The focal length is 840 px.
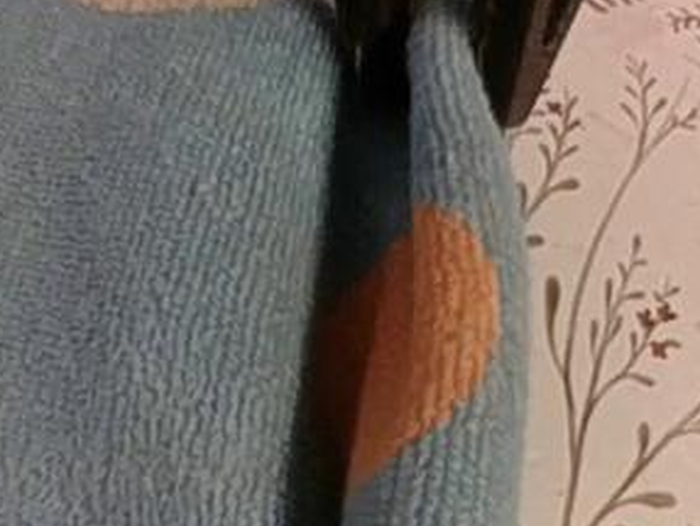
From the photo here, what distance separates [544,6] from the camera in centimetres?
11.7

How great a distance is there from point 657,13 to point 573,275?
0.301 ft

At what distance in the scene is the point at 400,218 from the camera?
0.119 meters

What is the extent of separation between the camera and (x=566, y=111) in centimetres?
16.7

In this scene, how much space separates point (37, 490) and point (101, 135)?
5.0cm

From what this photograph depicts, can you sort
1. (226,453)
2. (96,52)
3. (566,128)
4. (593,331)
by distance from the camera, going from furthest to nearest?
(566,128), (593,331), (96,52), (226,453)

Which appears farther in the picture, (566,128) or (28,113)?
(566,128)

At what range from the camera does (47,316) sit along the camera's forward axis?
100 millimetres

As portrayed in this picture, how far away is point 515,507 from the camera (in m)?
0.086

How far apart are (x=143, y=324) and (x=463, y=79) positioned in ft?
0.181

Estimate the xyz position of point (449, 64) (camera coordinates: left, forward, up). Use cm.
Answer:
(-1.4, 11.7, 2.9)

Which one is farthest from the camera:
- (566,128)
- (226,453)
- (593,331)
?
(566,128)

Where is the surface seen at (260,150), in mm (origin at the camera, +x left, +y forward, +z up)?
(13, 118, 16)

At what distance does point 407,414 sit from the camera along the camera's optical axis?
89 mm

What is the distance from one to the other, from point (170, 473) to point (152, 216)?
0.035 m

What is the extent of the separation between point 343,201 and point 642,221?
70 millimetres

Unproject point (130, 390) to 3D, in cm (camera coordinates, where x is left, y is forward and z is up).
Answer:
(2.6, 9.7, -1.5)

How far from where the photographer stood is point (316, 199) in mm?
117

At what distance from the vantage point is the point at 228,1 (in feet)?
0.429

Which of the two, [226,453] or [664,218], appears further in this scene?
[664,218]

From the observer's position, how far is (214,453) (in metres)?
0.096

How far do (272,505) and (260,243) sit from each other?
35 mm

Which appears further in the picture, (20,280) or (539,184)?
(539,184)
